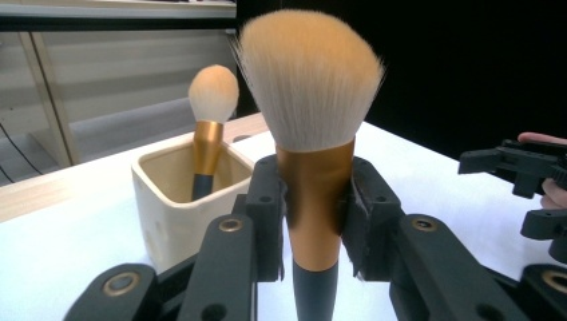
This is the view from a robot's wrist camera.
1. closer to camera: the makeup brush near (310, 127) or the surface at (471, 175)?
the makeup brush near (310, 127)
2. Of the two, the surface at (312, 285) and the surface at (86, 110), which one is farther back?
the surface at (86, 110)
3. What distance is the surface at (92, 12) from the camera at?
1.095 metres
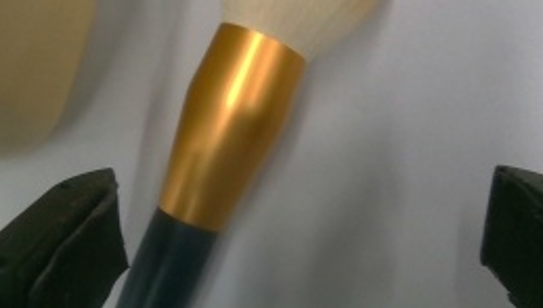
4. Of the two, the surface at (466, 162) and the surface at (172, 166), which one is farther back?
the surface at (466, 162)
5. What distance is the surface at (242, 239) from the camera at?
0.123 metres
